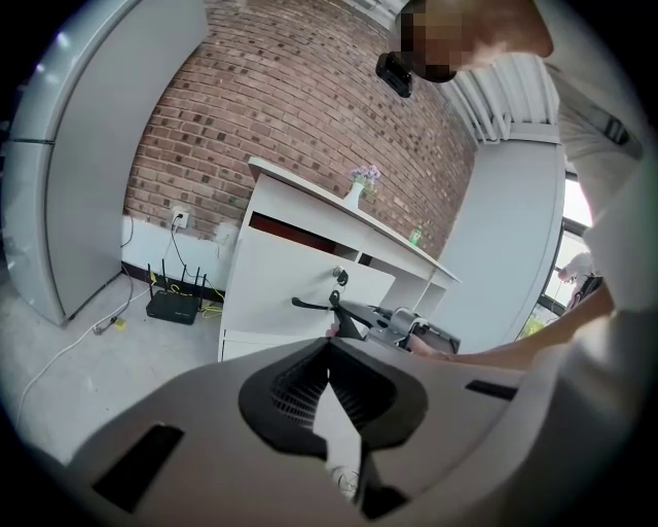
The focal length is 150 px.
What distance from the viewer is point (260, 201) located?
293 millimetres

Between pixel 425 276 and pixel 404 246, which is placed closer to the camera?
pixel 404 246

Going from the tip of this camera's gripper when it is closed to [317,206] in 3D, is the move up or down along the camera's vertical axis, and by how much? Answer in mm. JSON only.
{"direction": "up", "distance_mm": 184}

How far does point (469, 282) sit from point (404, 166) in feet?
4.356

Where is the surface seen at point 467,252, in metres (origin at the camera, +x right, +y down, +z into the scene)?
(1.506, -0.116, 1.377)

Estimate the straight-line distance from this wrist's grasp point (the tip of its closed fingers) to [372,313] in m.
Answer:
0.121

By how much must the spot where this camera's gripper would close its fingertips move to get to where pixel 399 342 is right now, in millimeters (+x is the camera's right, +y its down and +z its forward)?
(68, 32, 40)

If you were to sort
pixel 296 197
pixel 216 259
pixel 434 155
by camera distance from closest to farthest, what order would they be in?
pixel 296 197 < pixel 216 259 < pixel 434 155

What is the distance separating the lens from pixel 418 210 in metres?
1.235

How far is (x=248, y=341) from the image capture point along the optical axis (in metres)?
0.410

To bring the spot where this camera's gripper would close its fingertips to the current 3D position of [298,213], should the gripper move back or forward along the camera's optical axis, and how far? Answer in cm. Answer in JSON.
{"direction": "forward", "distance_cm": 22.5}

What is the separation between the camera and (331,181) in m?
0.876

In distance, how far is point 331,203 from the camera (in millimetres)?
321

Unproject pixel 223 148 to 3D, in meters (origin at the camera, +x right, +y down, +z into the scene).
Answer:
(-0.536, -0.581, 0.593)

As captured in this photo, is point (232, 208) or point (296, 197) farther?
point (232, 208)

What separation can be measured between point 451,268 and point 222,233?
211.5 cm

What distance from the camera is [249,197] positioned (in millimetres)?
742

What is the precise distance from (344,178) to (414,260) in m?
0.650

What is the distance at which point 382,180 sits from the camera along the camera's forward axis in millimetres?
999

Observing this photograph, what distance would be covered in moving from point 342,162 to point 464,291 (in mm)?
1688

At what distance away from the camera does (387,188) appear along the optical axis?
1.037 m

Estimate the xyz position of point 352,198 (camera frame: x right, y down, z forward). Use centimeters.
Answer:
(11.5, -33.3, 75.7)

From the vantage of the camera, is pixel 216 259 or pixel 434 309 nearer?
pixel 216 259

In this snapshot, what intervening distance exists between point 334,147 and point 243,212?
2.116 ft

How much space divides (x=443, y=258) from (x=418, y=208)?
79.1cm

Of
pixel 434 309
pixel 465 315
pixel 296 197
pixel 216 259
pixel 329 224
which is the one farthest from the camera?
pixel 465 315

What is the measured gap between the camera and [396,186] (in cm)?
105.9
